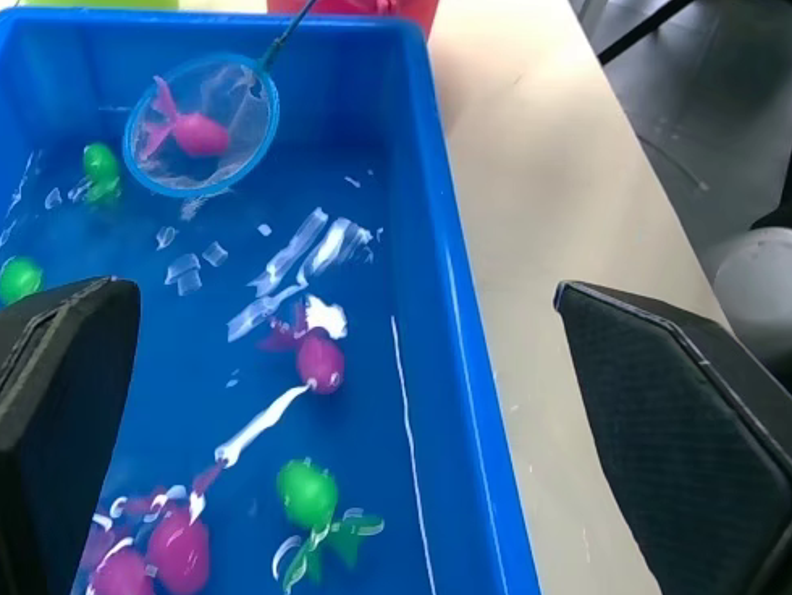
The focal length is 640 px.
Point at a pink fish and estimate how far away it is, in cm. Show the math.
Position in the image: (178, 544)
Opposite edges: (155, 530), (207, 576)
Apparent span = √((207 - 155)² + (576 - 530)²) = 69 px
Actual span ≈ 2.2 cm
Depth = focal length × actual span / apparent span = 640 × 2.2 / 69 = 20.4 cm
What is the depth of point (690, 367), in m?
0.069
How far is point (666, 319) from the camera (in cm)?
7.6
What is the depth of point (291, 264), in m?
0.274
